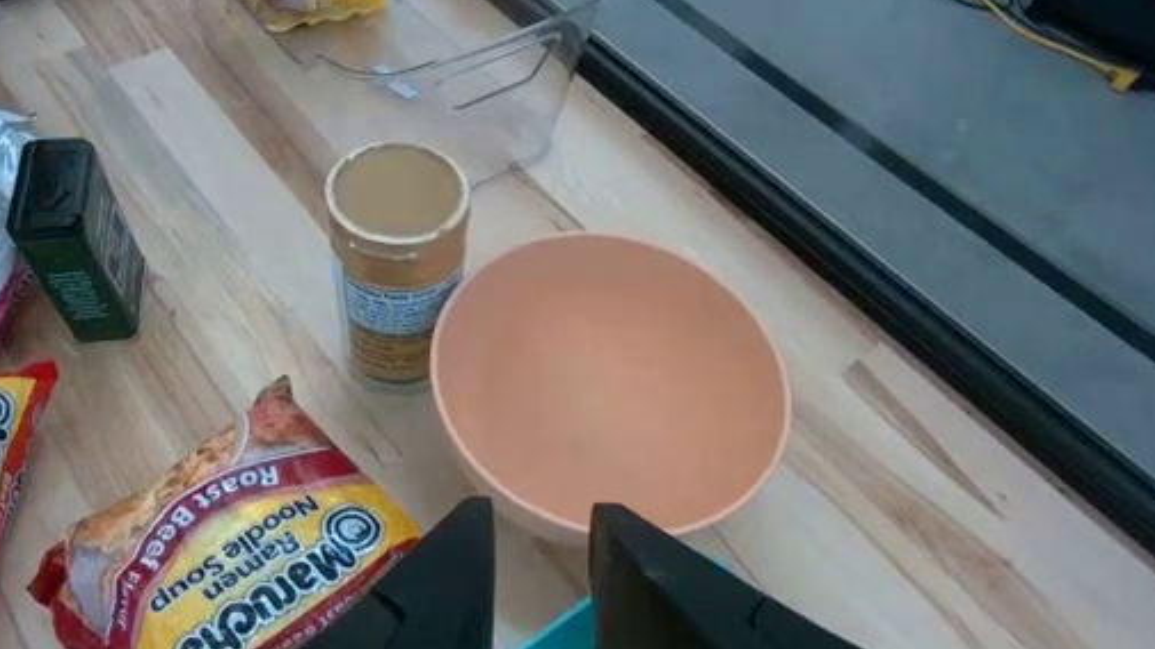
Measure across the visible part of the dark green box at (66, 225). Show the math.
Physical size: about 9.4 cm
Edge pixels: (30, 145), (118, 336)
Size in the image = sqrt((118 - 30)^2 + (336 - 145)^2) = 210 px
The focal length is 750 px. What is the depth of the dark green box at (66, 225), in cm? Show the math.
Depth = focal length * physical size / size in the image = 750 * 9.4 / 210 = 33.6 cm
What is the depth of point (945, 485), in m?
0.38
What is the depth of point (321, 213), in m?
0.44
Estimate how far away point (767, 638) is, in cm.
6.5
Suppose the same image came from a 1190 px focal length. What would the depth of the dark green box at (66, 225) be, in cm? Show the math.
Depth = focal length * physical size / size in the image = 1190 * 9.4 / 210 = 53.3 cm
